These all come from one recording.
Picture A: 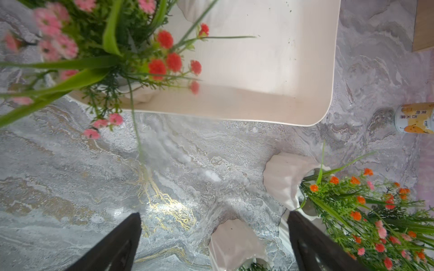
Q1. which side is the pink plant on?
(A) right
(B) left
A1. B

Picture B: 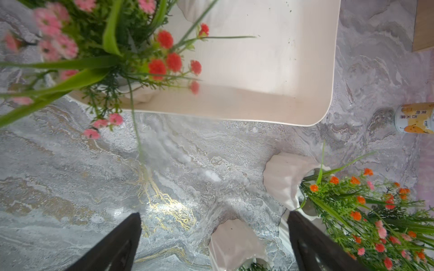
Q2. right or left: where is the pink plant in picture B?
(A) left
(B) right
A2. A

